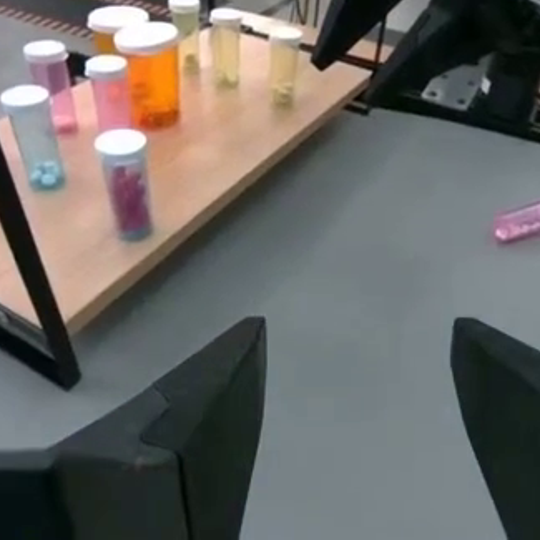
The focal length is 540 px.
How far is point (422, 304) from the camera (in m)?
0.367
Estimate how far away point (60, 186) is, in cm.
35.4
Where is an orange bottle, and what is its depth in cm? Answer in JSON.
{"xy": [150, 75], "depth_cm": 38.8}
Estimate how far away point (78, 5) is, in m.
2.662
